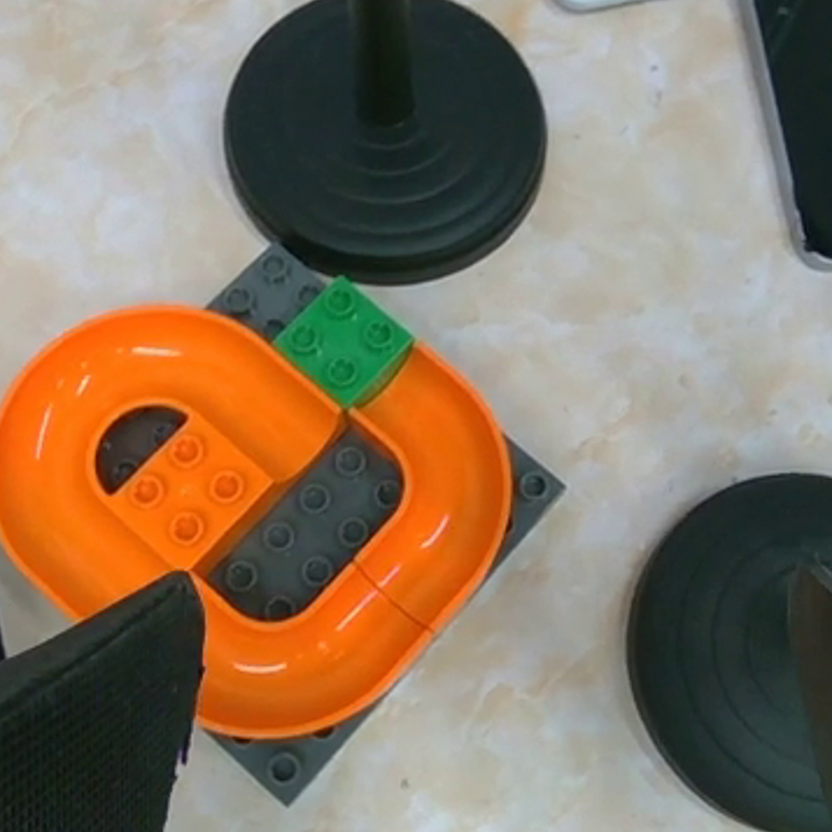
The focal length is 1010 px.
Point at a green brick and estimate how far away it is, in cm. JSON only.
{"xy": [343, 341], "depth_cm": 30.7}
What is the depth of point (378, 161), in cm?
33.8
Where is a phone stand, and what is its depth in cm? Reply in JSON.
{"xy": [385, 120], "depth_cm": 33.8}
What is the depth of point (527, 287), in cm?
34.9
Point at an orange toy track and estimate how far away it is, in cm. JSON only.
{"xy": [297, 670], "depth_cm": 28.4}
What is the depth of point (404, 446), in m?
0.309
